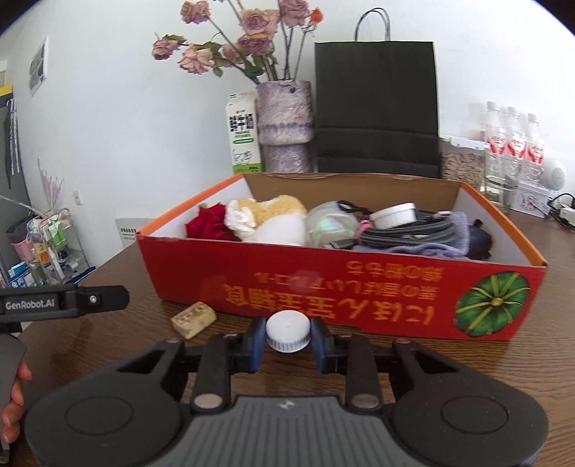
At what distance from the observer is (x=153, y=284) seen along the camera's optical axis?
23.1 centimetres

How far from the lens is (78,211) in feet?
3.864

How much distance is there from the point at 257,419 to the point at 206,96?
0.821m

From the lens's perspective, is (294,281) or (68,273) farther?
(68,273)

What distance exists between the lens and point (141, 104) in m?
0.723

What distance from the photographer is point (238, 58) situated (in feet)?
1.562

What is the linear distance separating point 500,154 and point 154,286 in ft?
2.220

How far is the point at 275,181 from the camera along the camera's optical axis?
38.3 centimetres

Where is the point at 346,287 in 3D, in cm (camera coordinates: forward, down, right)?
(16.7, 1.8, 3.7)

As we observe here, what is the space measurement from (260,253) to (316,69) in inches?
18.99

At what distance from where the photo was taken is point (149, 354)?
0.075 metres

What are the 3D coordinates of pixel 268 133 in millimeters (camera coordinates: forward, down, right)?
(541, -276, -44)

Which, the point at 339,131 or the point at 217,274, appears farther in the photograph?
the point at 339,131

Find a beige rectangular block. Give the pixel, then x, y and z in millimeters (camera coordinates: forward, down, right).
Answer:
[193,319], at (197, 47, -74)

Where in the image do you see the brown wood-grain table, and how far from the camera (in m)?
(107, 345), 0.189 m

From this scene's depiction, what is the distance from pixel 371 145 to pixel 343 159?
0.067 m

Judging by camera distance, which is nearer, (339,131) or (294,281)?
(294,281)

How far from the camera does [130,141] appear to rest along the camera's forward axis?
81.9cm

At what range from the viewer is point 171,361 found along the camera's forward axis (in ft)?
0.233
